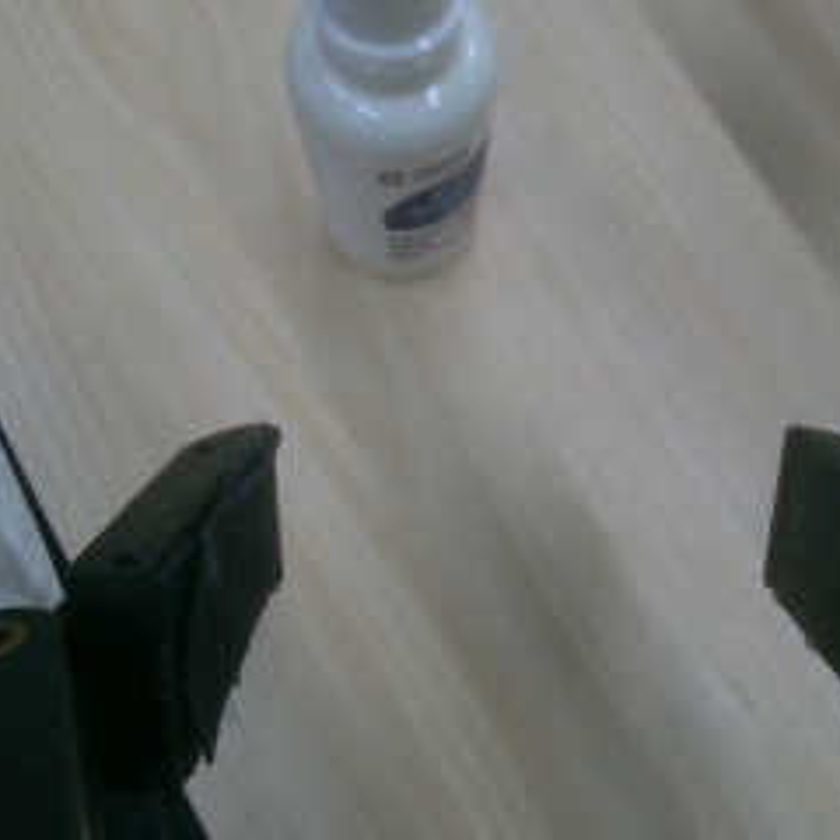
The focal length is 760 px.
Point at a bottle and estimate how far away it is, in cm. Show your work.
Pixel: (393, 145)
Endpoints: (306, 140), (488, 140)
Apparent span = 488 - 306 = 182 px
Actual span: about 2.7 cm
Depth = focal length * actual span / apparent span = 760 * 2.7 / 182 = 11.3 cm
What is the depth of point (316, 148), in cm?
11.7
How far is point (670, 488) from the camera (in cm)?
14.9
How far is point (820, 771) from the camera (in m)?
0.140
